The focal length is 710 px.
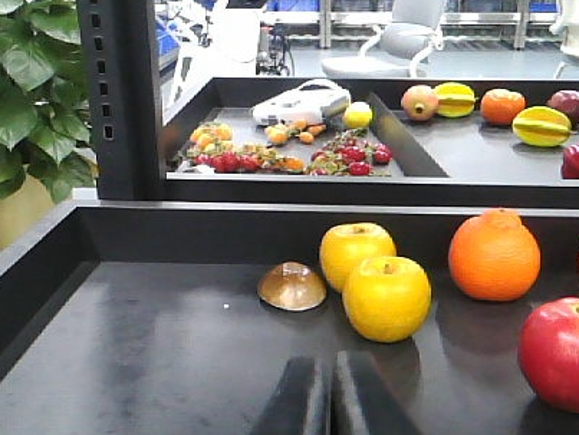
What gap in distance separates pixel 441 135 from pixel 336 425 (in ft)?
4.37

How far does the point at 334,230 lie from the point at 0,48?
1.58m

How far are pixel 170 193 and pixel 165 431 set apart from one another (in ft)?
1.44

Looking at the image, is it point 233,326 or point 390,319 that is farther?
point 233,326

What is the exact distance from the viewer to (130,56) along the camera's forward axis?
0.83 m

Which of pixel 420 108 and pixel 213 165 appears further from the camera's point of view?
pixel 420 108

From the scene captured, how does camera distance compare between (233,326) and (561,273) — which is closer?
(233,326)

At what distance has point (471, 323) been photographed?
70.0cm

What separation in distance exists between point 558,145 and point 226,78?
2.388ft

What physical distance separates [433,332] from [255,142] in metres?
0.72

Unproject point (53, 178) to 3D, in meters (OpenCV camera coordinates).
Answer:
(-0.744, -0.120, 2.298)

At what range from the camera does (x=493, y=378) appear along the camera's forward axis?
60.8 cm

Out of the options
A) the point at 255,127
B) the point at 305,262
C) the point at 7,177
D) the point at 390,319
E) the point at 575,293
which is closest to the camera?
the point at 390,319

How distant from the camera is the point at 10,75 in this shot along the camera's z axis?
79.02 inches

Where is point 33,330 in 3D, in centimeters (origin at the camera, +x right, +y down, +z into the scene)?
(-24.1, 10.8, 68.7)

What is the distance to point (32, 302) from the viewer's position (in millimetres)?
711

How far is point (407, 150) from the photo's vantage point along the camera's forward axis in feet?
3.94

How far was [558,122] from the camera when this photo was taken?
1.28 meters

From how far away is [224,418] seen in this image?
1.831 ft

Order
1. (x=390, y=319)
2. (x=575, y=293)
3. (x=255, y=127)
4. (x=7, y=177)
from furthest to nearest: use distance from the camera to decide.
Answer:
(x=7, y=177) > (x=255, y=127) > (x=575, y=293) > (x=390, y=319)

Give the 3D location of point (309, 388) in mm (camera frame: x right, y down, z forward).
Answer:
(3, 25, 101)

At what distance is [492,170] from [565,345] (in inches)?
26.51

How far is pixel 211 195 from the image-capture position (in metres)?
0.93
